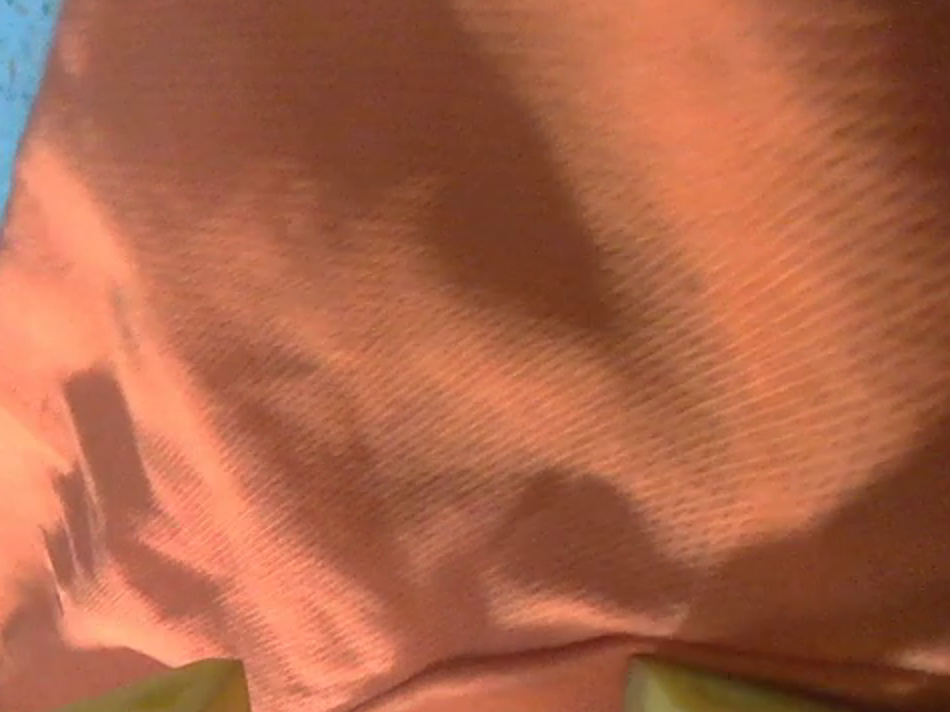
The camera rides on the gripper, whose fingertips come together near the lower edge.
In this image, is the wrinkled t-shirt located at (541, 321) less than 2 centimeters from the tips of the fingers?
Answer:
nope
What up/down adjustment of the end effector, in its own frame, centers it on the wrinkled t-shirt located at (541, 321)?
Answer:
4.3 centimeters up
